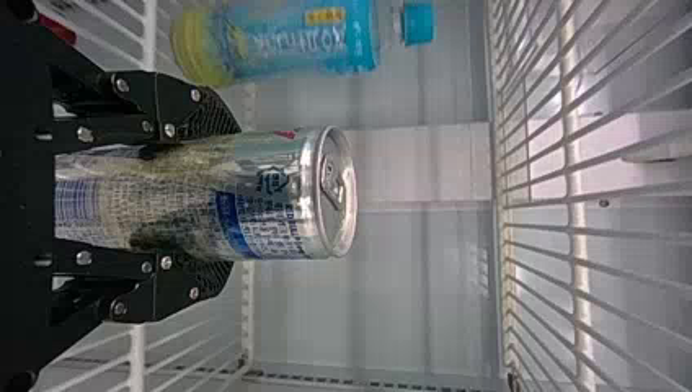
Question: For the log: distance between the can near <270, 196> and the point at <604, 208>? A rough figure will do.
Answer: around 0.37 m

Question: Distance of the can near <270, 196> from the lens? A rough figure will do.
Answer: around 0.12 m

Question: Along the viewing direction, how far away is the point at <255, 242>? A rough figure will do.
Answer: around 0.13 m

Question: In this picture, how far from the camera is the point at <172, 191>? A rough figure will do.
Answer: around 0.13 m

Question: Say whether the point at <591, 273> is located less than 0.5 m from the camera that shot this. (yes/no)
Answer: yes

Question: Depth of the point at <614, 35> from the viewer? A rough figure will do.
Answer: around 0.16 m

Question: If I'm looking through this camera, how far away is the point at <604, 208>? A rough figure will do.
Answer: around 0.36 m

Question: what is distance of the point at <506, 23> to the camera
A rough figure will do.
Answer: around 0.34 m

